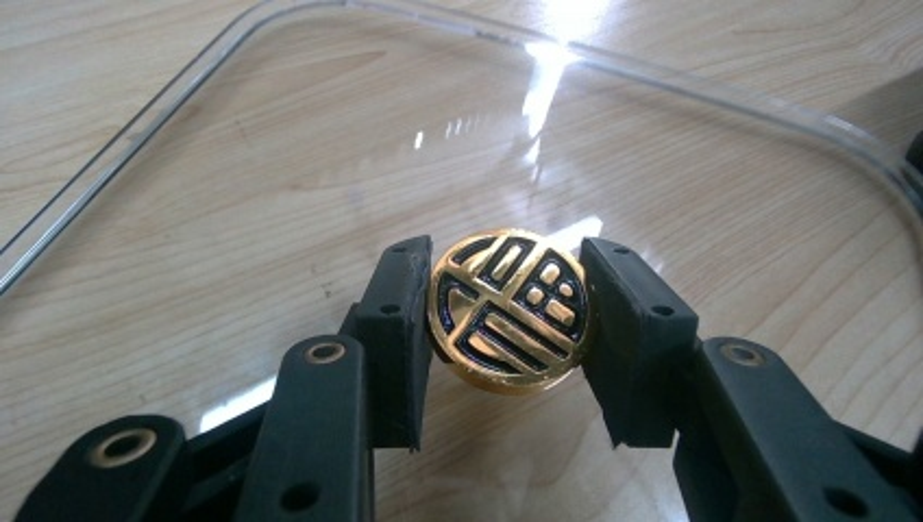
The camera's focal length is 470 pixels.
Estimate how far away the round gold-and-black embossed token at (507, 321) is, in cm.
9.5
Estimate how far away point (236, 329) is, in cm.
12.4
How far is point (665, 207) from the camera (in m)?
0.156
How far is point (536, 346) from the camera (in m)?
0.088
